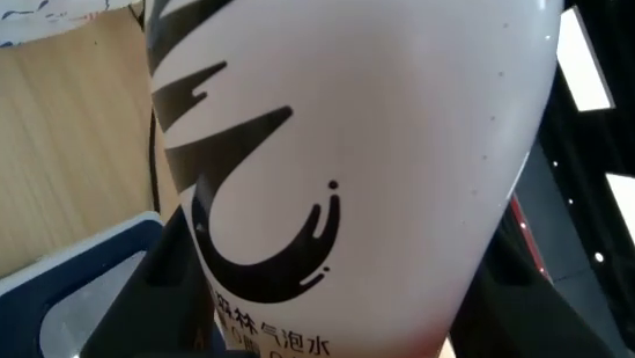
(1) how far away is the scanner at (56,315) from the spot at (383,165)
Solution: 117 mm
(2) Not the pixel distance, the real one: how far is the spot at (1,214) from the spot at (68,181)?
Solution: 52 mm
(3) Which object has the greater depth, the scanner at (56,315) or the spot at (485,214)?
Solution: the scanner at (56,315)
(4) Depth reading at the spot at (1,214)?
Solution: 173 mm
(5) Work out how far the spot at (194,343) is from the spot at (485,214).
Solution: 60 mm
(6) Work out whether the spot at (14,53) or the spot at (194,343) is the more distant one.
Solution: the spot at (14,53)
(7) camera to the spot at (68,181) longer than camera to the spot at (383,165)? True or false?
Solution: true
(8) What's the depth to the spot at (511,13)?
Solution: 53 mm
